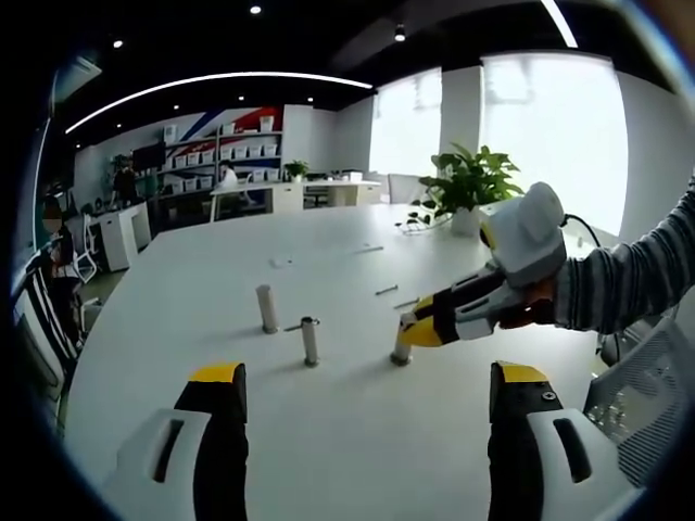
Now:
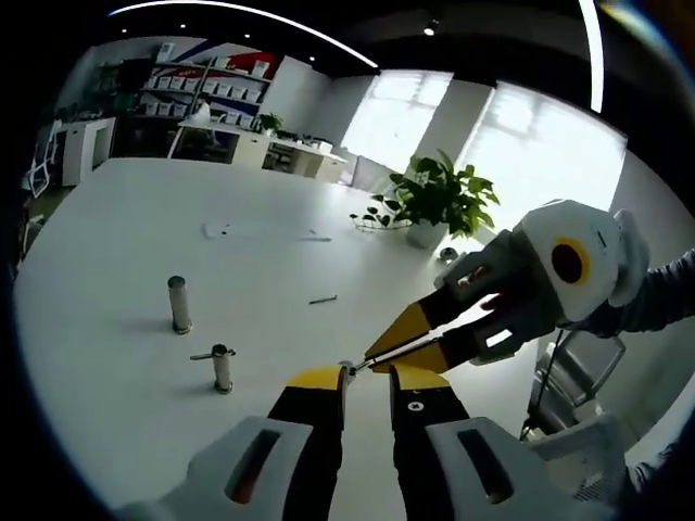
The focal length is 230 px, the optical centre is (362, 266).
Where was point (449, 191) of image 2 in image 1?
[472, 176]
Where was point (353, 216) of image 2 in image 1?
[398, 224]
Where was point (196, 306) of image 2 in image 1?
[279, 313]
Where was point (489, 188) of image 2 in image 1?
[506, 160]
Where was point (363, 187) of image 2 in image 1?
[402, 200]
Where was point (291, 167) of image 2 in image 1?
[331, 203]
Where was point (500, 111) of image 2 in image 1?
[496, 85]
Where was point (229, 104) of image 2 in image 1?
[251, 164]
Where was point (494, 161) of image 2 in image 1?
[508, 134]
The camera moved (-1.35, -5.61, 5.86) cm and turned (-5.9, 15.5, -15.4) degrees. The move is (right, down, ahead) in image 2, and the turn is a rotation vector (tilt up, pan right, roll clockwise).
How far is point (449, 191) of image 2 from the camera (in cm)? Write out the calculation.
Same point in image 1: (472, 176)
Lens distortion: too large to triangulate
Depth ≈ 71.9 cm
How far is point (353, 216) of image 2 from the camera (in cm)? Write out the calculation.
Same point in image 1: (398, 224)
Lens distortion: small
With the camera's turn undone = (398, 224) rotated by (5.9, -15.5, 15.4) degrees = (349, 203)
Parallax in y = 203 - 216 = -13 px
Pixels from centre = 203 - 266 = -63 px
Depth = (focal length · move down - pixels from centre · move ahead) / parallax = (230 · (-5.61) - (-63) · 5.86) / (-13) = (-1290.3 - (-369.18)) / (-13) = -921.12 / (-13) = 70.9 cm
